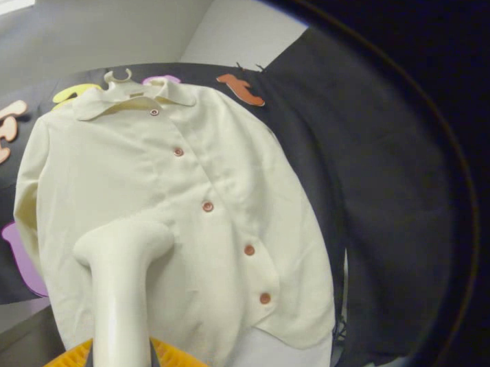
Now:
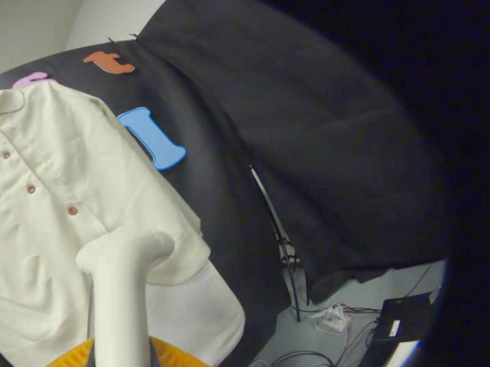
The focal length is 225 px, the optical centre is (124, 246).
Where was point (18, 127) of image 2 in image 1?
[190, 125]
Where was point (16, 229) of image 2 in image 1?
[178, 249]
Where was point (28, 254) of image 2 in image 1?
[183, 285]
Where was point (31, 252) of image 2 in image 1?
[187, 283]
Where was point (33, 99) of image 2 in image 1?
[204, 101]
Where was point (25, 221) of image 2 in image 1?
[191, 246]
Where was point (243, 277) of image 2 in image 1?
hidden
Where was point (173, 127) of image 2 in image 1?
hidden
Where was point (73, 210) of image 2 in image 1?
[247, 248]
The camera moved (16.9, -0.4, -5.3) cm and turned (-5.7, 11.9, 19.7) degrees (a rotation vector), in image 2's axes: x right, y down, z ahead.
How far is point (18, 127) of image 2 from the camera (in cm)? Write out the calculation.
Match in image 1: (190, 125)
Lens distortion: too large to triangulate
Depth by eye ≈ 34.1 cm
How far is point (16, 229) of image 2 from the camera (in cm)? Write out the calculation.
Match in image 1: (178, 249)
Lens distortion: too large to triangulate
Depth by eye ≈ 31.8 cm
